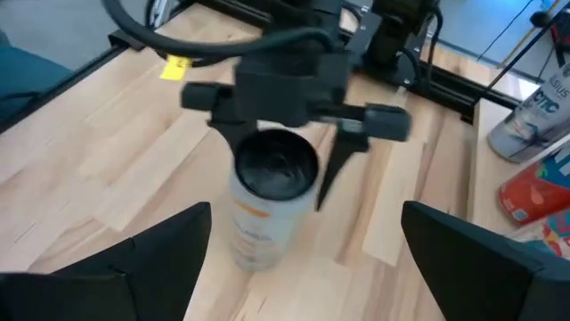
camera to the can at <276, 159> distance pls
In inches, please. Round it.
9 inches.
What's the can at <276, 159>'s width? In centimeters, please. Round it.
About 6 centimeters across.
